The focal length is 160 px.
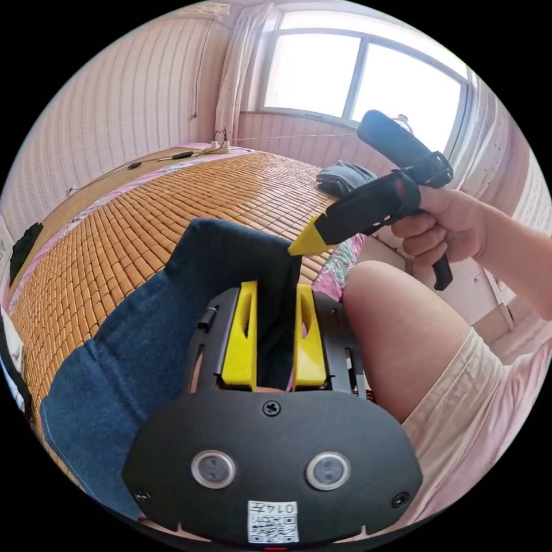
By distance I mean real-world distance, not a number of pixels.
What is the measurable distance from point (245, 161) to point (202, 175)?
0.391 meters

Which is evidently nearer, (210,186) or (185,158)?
(210,186)

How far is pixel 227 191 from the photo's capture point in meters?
0.615

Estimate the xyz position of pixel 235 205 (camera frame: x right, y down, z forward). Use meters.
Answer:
(-0.155, -0.276, 0.546)

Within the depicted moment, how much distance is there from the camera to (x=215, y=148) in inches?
41.98

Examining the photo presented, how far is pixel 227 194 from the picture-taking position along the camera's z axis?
0.598 m

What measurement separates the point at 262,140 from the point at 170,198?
1.905m

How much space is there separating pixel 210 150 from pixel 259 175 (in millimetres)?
765

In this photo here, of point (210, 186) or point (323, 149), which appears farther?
point (323, 149)

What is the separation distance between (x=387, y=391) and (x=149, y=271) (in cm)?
54.6

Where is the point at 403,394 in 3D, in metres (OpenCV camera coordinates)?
(0.183, 0.165, 0.155)

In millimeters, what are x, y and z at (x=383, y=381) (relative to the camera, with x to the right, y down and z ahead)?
(173, 164, 198)

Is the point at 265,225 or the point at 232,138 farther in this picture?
the point at 232,138

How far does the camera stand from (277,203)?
23.25 inches

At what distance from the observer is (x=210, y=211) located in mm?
507

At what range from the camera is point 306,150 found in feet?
5.164

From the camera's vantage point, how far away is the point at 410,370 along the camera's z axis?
170 mm

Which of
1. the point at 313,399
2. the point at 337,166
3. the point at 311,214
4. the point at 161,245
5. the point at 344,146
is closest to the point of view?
the point at 313,399

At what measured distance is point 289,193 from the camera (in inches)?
26.46

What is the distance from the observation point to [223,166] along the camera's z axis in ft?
2.760

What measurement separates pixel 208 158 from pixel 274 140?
121.5 cm

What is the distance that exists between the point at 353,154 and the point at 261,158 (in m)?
1.116

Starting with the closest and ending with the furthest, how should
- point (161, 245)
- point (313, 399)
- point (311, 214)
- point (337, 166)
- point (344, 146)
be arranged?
1. point (313, 399)
2. point (161, 245)
3. point (311, 214)
4. point (337, 166)
5. point (344, 146)
